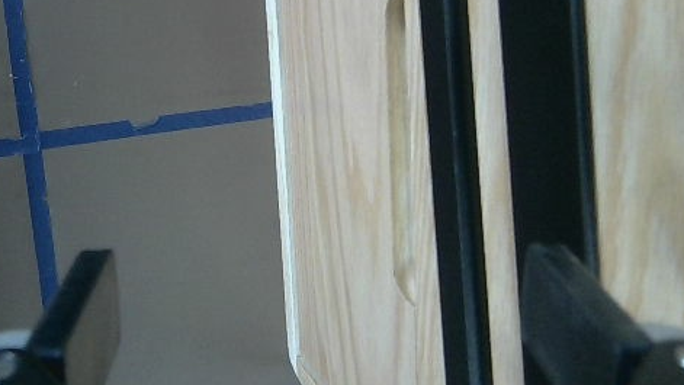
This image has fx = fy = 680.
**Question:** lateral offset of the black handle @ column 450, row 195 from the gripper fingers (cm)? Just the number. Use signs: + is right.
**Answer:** +3.4

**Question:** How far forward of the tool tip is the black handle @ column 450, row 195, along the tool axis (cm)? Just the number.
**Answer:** 1.6

